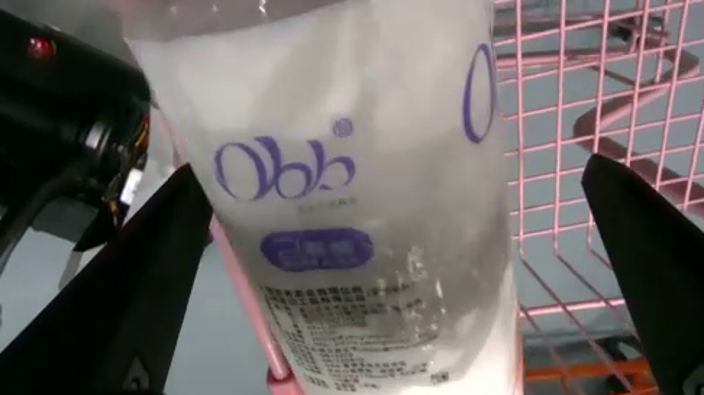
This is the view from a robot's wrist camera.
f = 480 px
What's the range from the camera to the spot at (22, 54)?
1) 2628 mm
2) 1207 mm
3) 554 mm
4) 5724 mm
3
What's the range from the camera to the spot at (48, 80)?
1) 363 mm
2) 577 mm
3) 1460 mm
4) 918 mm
2
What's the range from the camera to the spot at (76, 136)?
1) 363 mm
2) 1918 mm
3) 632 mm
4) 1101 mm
3
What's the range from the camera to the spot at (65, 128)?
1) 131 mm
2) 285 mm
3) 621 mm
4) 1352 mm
3
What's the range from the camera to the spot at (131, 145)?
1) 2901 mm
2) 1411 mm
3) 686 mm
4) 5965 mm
3
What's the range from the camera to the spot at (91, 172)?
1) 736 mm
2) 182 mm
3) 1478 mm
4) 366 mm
1
